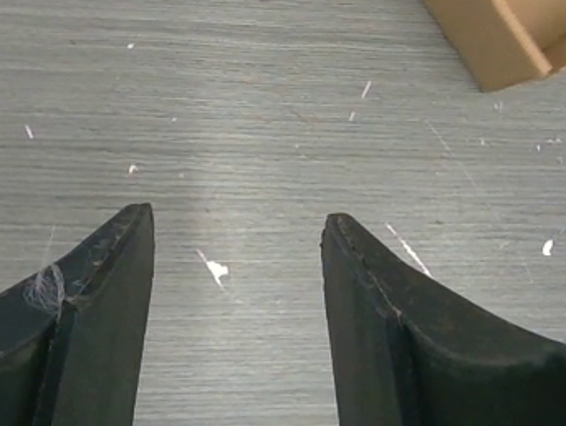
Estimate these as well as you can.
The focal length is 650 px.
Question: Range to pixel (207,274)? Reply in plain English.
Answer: The distance between the lens and pixel (207,274) is 346 mm.

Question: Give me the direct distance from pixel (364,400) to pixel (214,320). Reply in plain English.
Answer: Pixel (214,320) lies at a distance from pixel (364,400) of about 251 mm.

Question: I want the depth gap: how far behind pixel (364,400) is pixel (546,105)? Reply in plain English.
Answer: The depth of pixel (546,105) exceeds that of pixel (364,400) by 278 mm.

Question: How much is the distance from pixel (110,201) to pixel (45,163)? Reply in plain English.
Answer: Measured in 3D, the distance from pixel (110,201) to pixel (45,163) is 39 mm.

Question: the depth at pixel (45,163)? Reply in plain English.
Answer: The z-distance from the camera to pixel (45,163) is 328 mm.

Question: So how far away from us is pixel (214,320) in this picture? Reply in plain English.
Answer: From the lens, pixel (214,320) is about 347 mm away.

